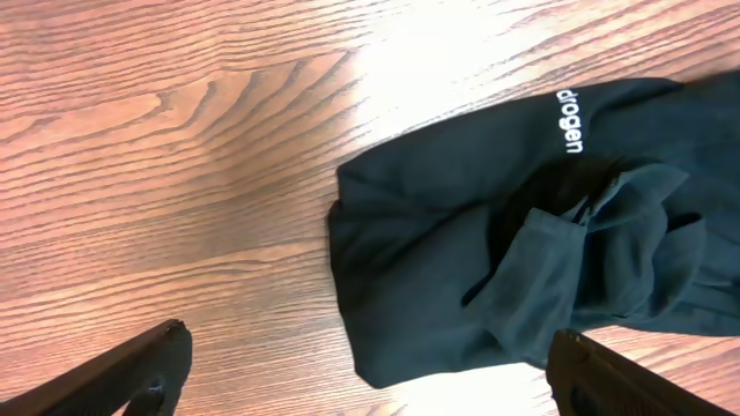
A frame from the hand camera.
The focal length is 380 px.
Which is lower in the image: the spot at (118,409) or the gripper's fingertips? the spot at (118,409)
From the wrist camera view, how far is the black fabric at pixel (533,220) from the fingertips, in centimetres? 15.3 cm
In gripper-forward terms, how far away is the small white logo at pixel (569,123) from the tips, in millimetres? 174 mm
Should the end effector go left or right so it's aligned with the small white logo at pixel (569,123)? right
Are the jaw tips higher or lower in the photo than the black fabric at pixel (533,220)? lower
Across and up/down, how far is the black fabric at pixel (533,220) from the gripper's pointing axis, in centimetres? right 9.3 cm, down 2.8 cm
